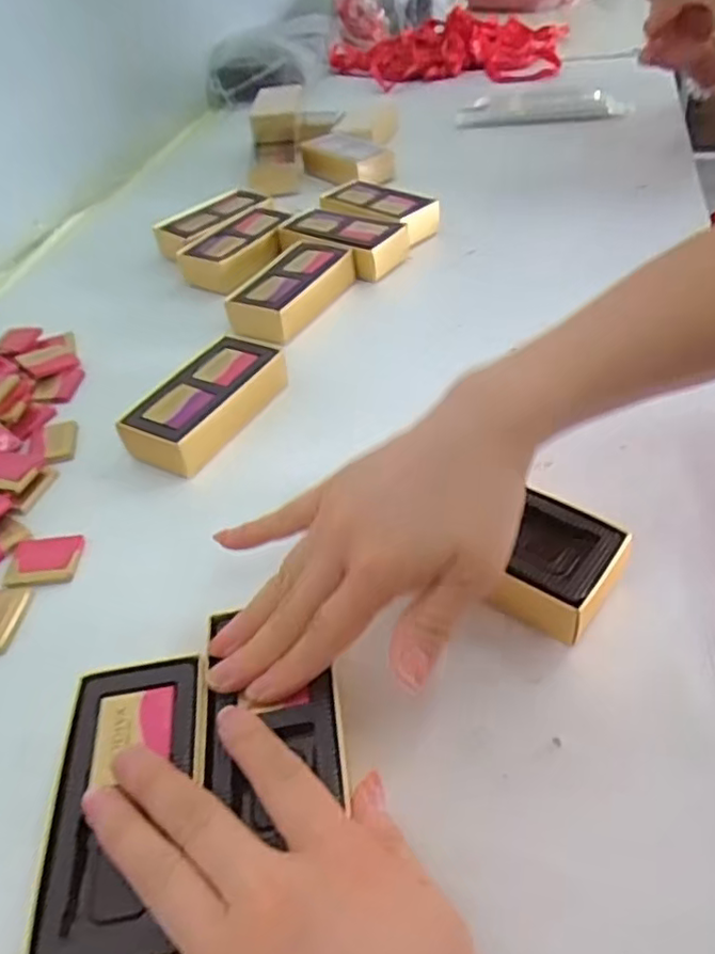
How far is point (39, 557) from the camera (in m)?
0.39
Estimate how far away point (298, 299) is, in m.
0.55
